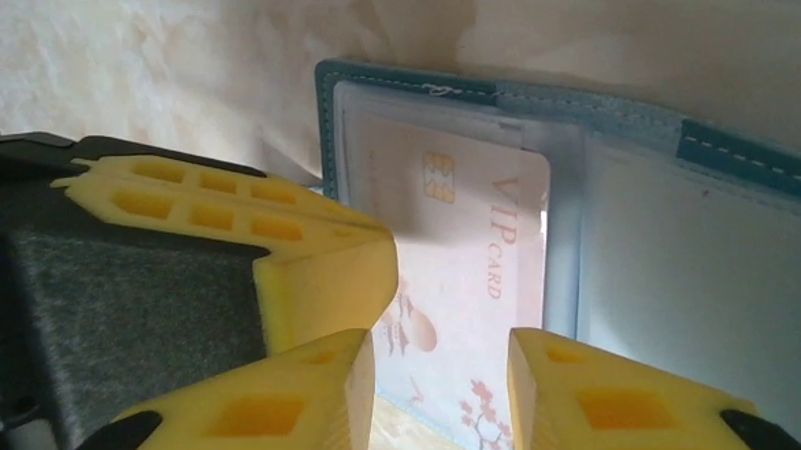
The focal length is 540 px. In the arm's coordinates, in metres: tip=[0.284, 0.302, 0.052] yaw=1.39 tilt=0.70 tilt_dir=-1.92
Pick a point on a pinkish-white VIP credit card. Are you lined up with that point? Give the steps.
Pinkish-white VIP credit card: pixel (460, 200)
Where the gripper would land if lowered straight down: (529, 279)
Gap right in the picture ~ -0.018 m
Gap up in the picture ~ 0.014 m
Picture right, in the arm's axes = (cos(yaw), sin(yaw)) = (cos(1.39), sin(1.39)) = (0.180, 0.984)
Picture up, in the arm's axes = (-sin(yaw), cos(yaw)) = (-0.984, 0.180)
Move = gap right * picture right + gap up * picture up = -0.018 * (0.180, 0.984) + 0.014 * (-0.984, 0.180) = (-0.017, -0.015) m
New position = tip + move = (0.284, 0.302) + (-0.017, -0.015) = (0.267, 0.287) m
Distance to move = sqrt((-0.017)**2 + (-0.015)**2) = 0.023 m
Lined up (within 0.02 m)? 0.023 >= 0.02, so no
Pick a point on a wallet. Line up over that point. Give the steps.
Wallet: pixel (701, 250)
Where the gripper would land if lowered straight down: (529, 279)
Gap right in the picture ~ 0.031 m
Gap up in the picture ~ 0.015 m
Picture right, in the arm's axes = (cos(yaw), sin(yaw)) = (cos(1.39), sin(1.39)) = (0.180, 0.984)
Picture up, in the arm's axes = (-sin(yaw), cos(yaw)) = (-0.984, 0.180)
Move = gap right * picture right + gap up * picture up = 0.031 * (0.180, 0.984) + 0.015 * (-0.984, 0.180) = (-0.009, 0.033) m
New position = tip + move = (0.284, 0.302) + (-0.009, 0.033) = (0.275, 0.335) m
Distance to move = sqrt((-0.009)**2 + 0.033**2) = 0.034 m
Lined up already (within 0.02 m)? 0.034 >= 0.02, so no
